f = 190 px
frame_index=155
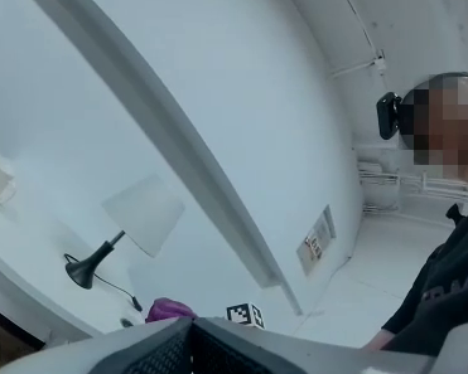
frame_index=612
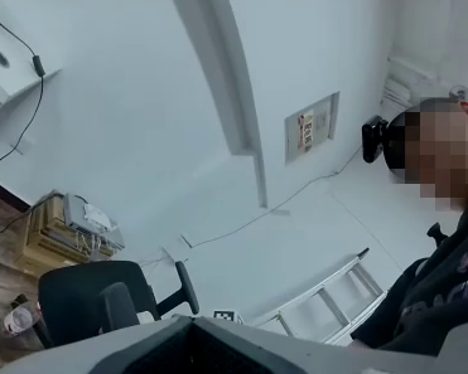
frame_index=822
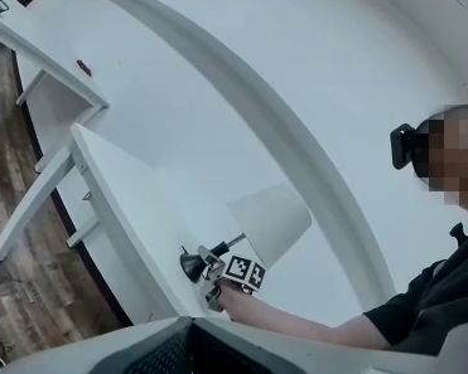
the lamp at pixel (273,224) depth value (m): 0.48
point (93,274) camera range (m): 0.88
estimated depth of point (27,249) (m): 0.57
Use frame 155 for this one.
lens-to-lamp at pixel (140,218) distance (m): 0.42
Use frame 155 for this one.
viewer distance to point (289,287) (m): 1.43
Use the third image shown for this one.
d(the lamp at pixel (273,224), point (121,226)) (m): 0.37
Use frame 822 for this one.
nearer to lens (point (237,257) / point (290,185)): point (237,257)
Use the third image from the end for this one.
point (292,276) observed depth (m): 1.42
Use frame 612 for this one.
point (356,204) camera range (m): 1.81
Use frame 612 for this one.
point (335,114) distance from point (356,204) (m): 0.88
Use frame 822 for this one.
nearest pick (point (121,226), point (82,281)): point (121,226)
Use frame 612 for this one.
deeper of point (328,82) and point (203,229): point (203,229)
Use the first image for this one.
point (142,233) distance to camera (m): 0.42
